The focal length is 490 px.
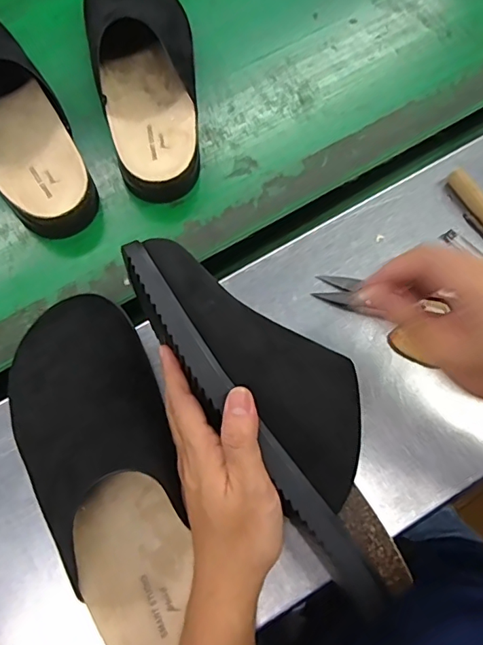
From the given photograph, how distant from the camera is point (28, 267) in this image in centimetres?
45.4

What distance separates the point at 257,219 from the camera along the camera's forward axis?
476mm

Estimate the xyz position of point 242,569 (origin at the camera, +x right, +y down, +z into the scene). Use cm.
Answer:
(0.0, 13.6, 26.9)

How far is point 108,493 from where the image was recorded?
0.35 meters

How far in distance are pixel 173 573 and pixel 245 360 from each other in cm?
15.8

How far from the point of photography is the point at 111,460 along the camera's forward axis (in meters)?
0.30

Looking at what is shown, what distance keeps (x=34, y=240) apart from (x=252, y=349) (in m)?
0.28

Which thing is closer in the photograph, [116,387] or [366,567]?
[366,567]

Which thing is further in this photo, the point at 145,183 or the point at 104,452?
the point at 145,183

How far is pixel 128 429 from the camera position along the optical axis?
0.31 meters

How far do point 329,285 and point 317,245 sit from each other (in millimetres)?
40

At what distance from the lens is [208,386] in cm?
29.5

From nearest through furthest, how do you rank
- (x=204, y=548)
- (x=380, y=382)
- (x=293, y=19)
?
(x=204, y=548) < (x=380, y=382) < (x=293, y=19)

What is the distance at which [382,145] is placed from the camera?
20.29 inches

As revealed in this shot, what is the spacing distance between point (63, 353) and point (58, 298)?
109 mm

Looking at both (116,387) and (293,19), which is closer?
(116,387)

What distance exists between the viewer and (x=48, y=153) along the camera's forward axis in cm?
45.8

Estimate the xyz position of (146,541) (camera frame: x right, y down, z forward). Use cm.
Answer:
(-6.7, 15.3, 33.8)

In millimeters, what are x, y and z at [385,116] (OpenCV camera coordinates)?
(149, -215, 525)

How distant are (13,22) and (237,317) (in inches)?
19.02

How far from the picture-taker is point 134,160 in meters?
0.46

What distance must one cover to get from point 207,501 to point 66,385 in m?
0.14

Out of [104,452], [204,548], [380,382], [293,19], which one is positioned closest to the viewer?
[204,548]
